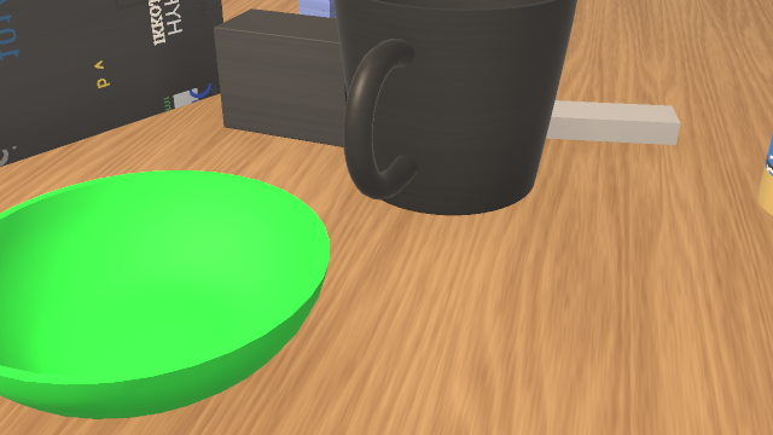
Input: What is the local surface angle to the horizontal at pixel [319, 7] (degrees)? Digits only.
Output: 90
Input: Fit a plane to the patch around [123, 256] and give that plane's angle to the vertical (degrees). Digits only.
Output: 48
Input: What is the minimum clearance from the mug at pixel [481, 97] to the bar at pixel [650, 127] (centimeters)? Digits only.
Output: 1.8
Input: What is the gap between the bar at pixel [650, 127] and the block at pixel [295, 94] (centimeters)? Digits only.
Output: 7.8
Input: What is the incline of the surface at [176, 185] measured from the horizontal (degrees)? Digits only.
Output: 76
